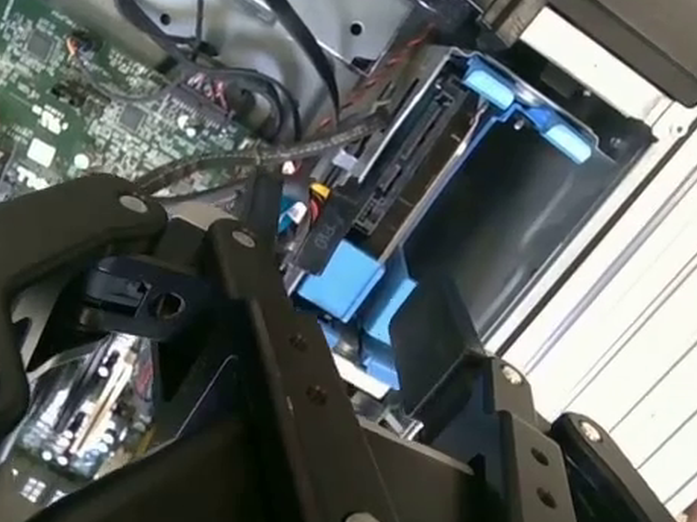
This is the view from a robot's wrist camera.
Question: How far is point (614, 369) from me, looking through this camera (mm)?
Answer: 405mm.

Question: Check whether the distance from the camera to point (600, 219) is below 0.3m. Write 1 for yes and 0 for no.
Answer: 1

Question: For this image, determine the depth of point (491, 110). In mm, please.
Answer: 204mm.

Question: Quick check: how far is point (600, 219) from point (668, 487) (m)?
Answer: 0.339m.

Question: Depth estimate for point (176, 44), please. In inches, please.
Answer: 12.5in.

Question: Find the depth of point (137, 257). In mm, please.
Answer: 101mm.

